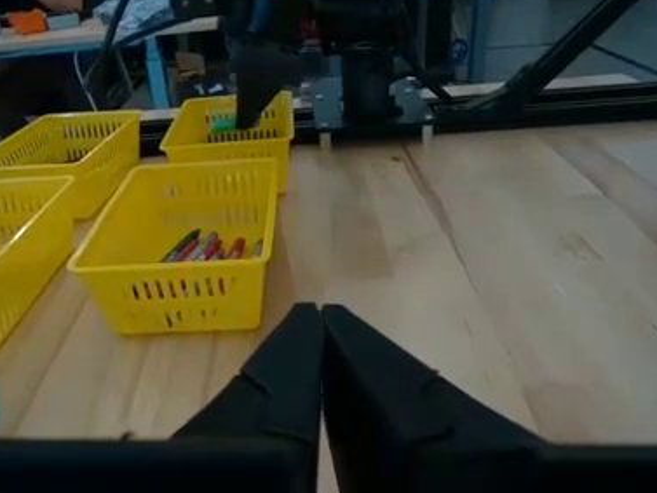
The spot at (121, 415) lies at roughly 28 cm from the camera.
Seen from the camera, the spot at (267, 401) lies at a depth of 7 cm.
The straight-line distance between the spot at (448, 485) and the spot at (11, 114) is 278 cm.
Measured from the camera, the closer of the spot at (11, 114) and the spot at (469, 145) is the spot at (469, 145).
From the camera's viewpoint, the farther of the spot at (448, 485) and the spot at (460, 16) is the spot at (460, 16).
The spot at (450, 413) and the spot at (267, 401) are 2 cm apart.
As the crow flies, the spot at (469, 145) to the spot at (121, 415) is 44 cm.
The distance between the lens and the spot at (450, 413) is 7 cm.
